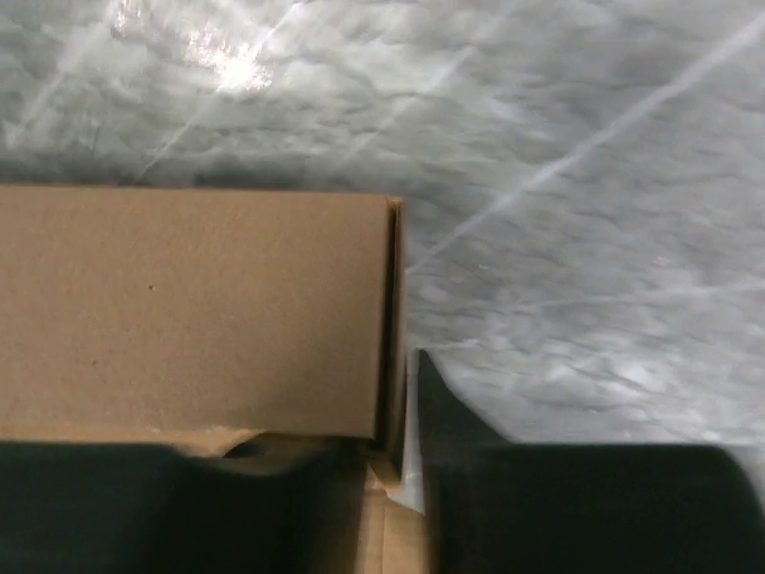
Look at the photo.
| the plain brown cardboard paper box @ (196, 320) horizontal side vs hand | left |
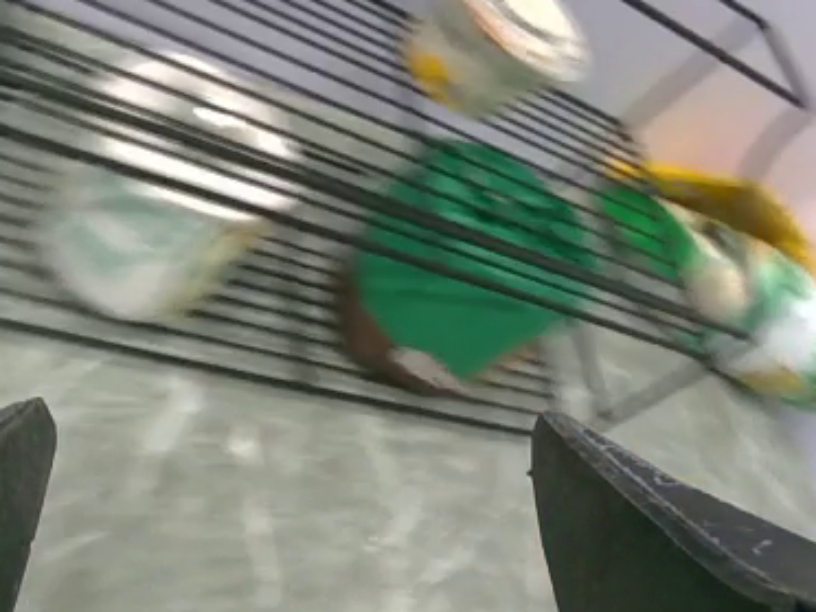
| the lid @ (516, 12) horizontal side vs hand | right |
